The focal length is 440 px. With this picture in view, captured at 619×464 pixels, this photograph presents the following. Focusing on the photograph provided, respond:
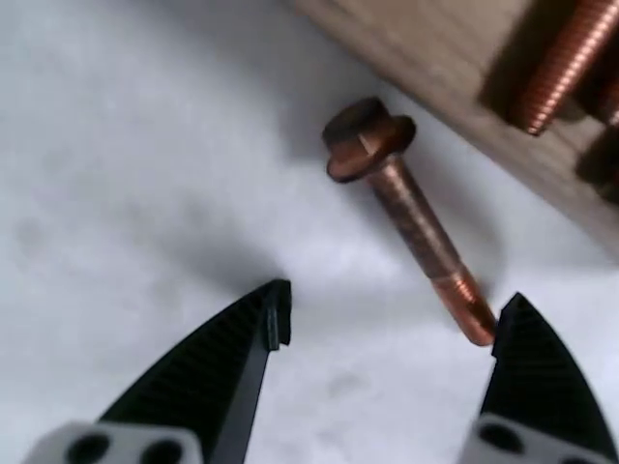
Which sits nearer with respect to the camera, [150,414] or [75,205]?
[150,414]

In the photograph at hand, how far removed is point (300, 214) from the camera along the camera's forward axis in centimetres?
11.4

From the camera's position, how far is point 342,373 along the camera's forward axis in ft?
0.433

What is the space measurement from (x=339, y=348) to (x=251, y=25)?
8.9cm

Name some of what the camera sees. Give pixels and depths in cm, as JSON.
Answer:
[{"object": "boxed bolts", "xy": [560, 68], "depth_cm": 9.5}]

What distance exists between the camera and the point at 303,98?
0.343ft

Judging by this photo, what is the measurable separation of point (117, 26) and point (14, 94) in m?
0.029

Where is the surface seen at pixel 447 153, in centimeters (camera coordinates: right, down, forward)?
(3.5, -2.0, 11.1)

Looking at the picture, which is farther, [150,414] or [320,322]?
[320,322]

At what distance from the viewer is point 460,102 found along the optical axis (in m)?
0.105

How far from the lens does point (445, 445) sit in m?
0.143

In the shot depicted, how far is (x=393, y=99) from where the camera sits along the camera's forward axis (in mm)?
106

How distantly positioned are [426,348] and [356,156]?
67 mm

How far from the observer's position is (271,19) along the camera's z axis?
0.324ft

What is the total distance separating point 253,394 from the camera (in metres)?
0.105

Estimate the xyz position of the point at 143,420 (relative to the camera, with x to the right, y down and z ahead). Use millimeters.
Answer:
(-32, 36, 83)

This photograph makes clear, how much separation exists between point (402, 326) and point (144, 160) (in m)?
0.084
